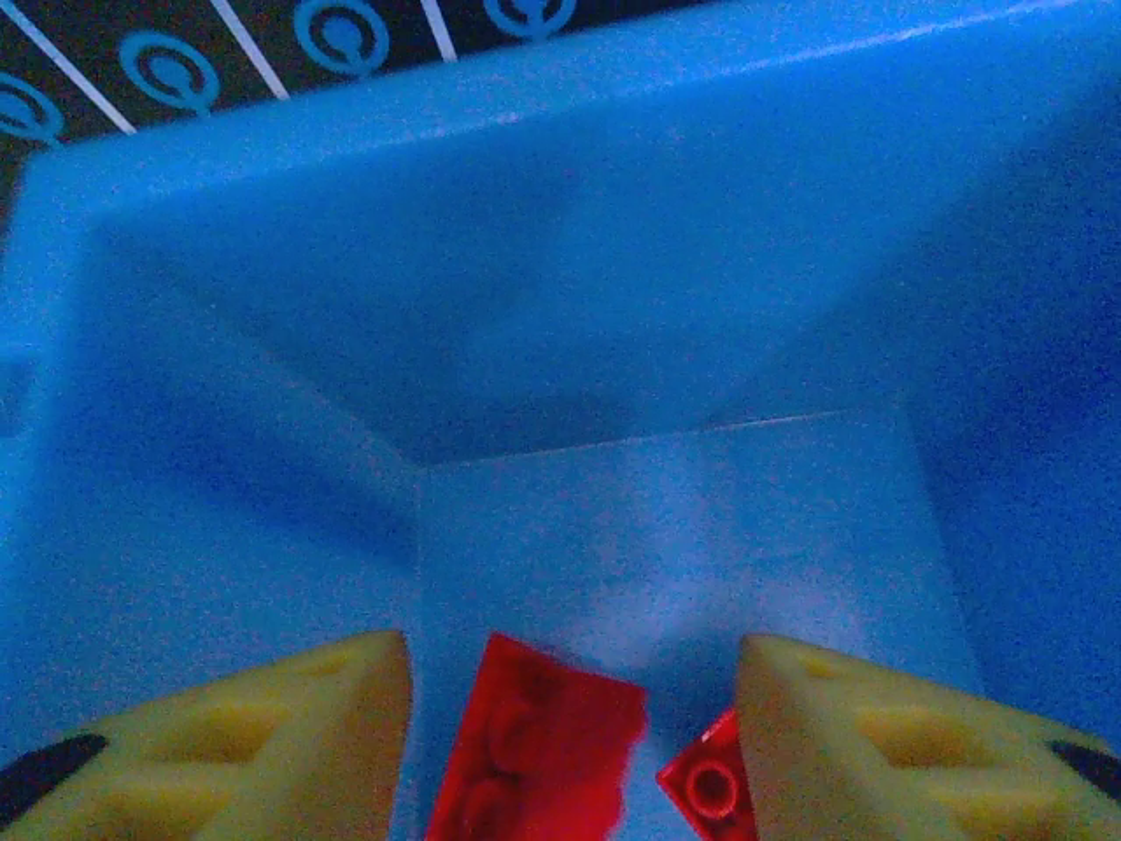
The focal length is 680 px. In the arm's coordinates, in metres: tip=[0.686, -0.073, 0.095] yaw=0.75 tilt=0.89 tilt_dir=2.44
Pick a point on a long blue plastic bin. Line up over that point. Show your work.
Long blue plastic bin: pixel (624, 349)
Spot straight below the gripper: (613, 686)
Offset right in the image ~ 0.009 m
Offset up in the image ~ 0.056 m
Image right, in the arm's axes = (cos(yaw), sin(yaw)) = (cos(0.75), sin(0.75)) = (0.732, 0.682)
Image up, in the arm's axes = (-sin(yaw), cos(yaw)) = (-0.682, 0.732)
Move = offset right * image right + offset up * image up = 0.009 * (0.732, 0.682) + 0.056 * (-0.682, 0.732) = (-0.032, 0.047) m
Target = tip + move = (0.686, -0.073) + (-0.032, 0.047) = (0.654, -0.026) m
Distance to move = sqrt((-0.032)**2 + 0.047**2) = 0.057 m
Lined up already (within 0.02 m)? 0.057 >= 0.02, so no
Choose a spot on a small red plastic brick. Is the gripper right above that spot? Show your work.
Small red plastic brick: pixel (703, 780)
Spot straight below the gripper: (613, 686)
Offset right in the image ~ 0.018 m
Offset up in the image ~ -0.018 m
Image right, in the arm's axes = (cos(yaw), sin(yaw)) = (cos(0.75), sin(0.75)) = (0.732, 0.682)
Image up, in the arm's axes = (-sin(yaw), cos(yaw)) = (-0.682, 0.732)
Move = offset right * image right + offset up * image up = 0.018 * (0.732, 0.682) + (-0.018) * (-0.682, 0.732) = (0.025, -0.001) m
Target = tip + move = (0.686, -0.073) + (0.025, -0.001) = (0.711, -0.074) m
Distance to move = sqrt(0.025**2 + (-0.001)**2) = 0.025 m
Lined up (within 0.02 m)? 0.025 >= 0.02, so no
